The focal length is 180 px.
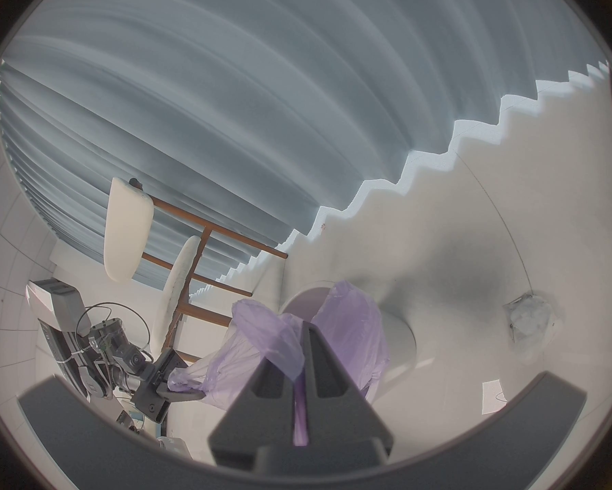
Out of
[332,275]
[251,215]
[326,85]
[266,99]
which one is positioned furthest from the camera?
[251,215]

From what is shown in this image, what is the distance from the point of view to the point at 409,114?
0.375 meters

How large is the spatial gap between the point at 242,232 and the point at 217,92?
57.6 cm

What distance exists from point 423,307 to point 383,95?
525 mm

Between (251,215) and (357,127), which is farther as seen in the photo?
(251,215)

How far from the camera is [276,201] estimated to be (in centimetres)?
62.0

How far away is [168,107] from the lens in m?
0.363

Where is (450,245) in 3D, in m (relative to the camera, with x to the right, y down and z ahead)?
(0.325, 0.004, 0.332)

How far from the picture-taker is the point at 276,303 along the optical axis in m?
0.733

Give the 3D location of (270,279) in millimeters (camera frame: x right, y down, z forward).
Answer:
(-172, 167, 848)

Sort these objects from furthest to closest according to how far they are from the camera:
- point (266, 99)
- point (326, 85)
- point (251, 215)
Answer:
point (251, 215), point (266, 99), point (326, 85)

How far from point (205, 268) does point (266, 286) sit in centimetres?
75.9

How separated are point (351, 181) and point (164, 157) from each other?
0.686 meters

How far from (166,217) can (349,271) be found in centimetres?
93.1

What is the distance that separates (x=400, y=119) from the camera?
0.397 metres

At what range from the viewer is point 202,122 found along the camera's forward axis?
41.7 cm

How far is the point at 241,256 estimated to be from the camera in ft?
3.546

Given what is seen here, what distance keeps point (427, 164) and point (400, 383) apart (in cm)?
57.3

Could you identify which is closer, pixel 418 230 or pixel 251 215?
pixel 418 230

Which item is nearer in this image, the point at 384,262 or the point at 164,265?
the point at 384,262

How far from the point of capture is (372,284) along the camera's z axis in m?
0.460

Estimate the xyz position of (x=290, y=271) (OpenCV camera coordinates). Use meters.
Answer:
(-0.069, 0.114, 0.761)

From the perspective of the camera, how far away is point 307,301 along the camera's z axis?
13.19 inches
